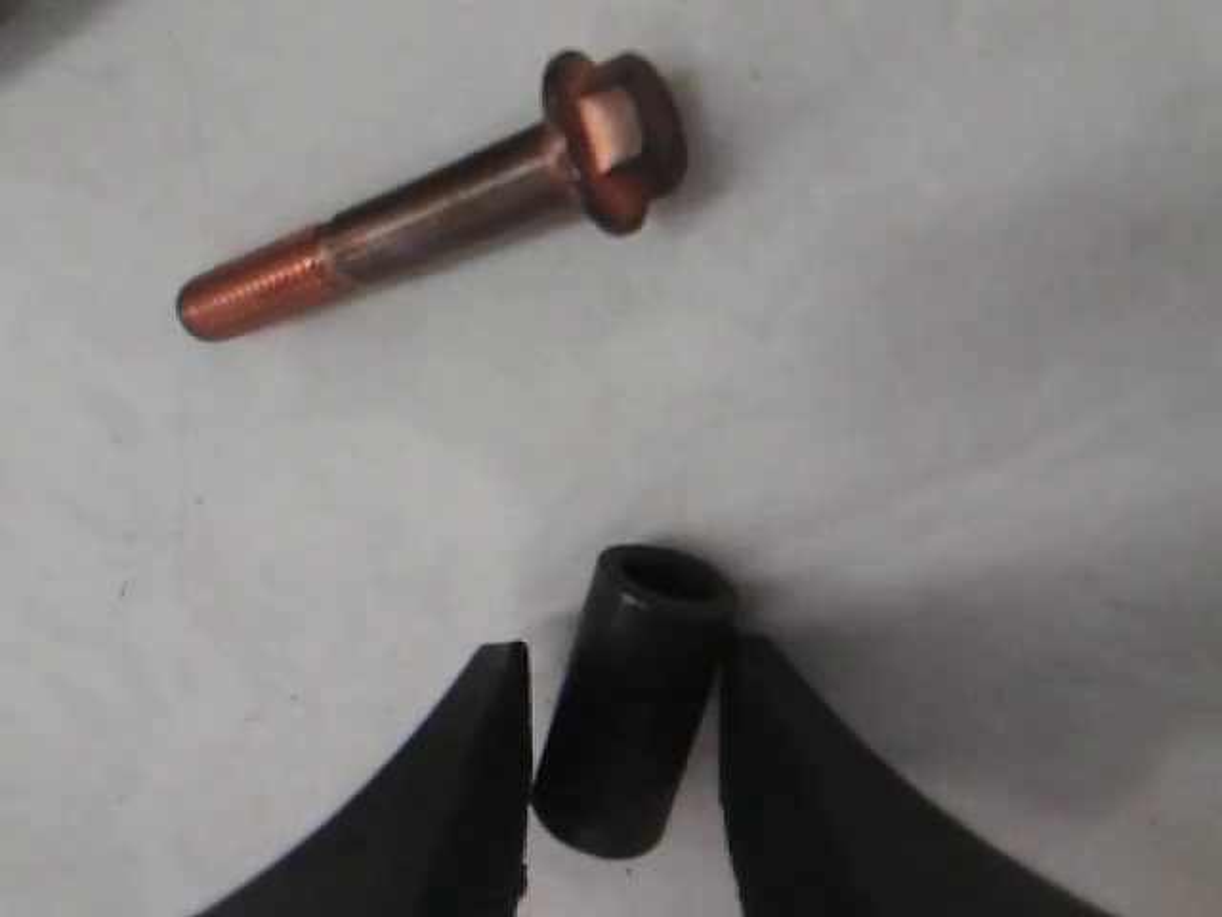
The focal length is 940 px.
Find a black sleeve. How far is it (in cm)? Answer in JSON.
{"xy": [631, 726], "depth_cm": 10.8}
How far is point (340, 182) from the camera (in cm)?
12.9
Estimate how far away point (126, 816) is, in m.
0.159
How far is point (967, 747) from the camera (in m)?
0.112
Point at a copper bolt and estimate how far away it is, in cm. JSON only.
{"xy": [442, 191], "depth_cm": 10.9}
